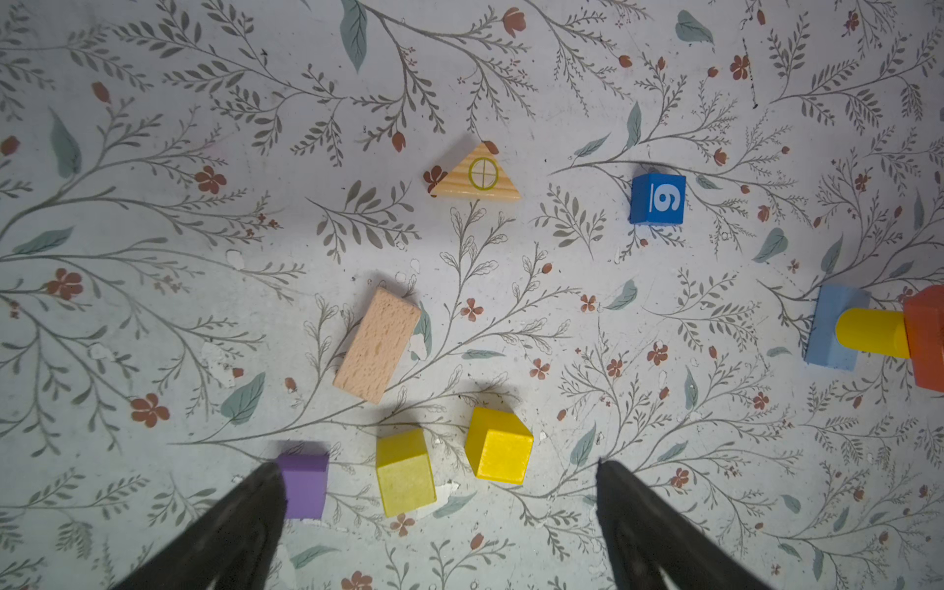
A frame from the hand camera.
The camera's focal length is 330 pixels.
- Pulling a string tight with the tan block @ (x=377, y=345) as the anchor and the blue cube @ (x=657, y=200) as the far end, which way does it stretch in the image, right or left?
- right
- If I drag the tan block @ (x=377, y=345) straight away from the blue cube @ (x=657, y=200), which way does it move in the image, left or right?
- left
- Treated as a south-up map, would the tan block @ (x=377, y=345) lie to the north of the triangle?
- yes
- If y coordinates were measured upward from the bottom edge of the photo, which of the triangle or the tan block @ (x=377, y=345) would have the smaller y?
- the tan block
